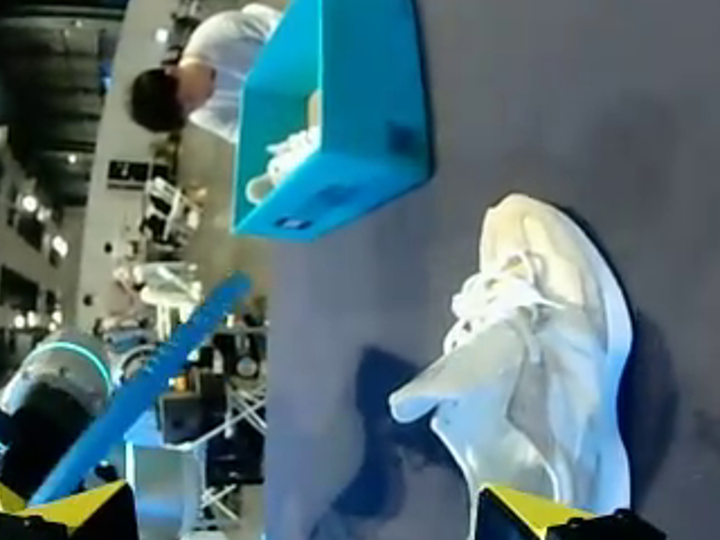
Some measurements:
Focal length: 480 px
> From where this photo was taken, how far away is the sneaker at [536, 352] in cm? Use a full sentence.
By my estimate, the sneaker at [536, 352] is 27.1 centimetres from the camera.
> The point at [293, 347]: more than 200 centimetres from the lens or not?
no
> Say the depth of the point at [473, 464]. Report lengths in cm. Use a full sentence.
The image puts the point at [473, 464] at a depth of 30.9 centimetres.
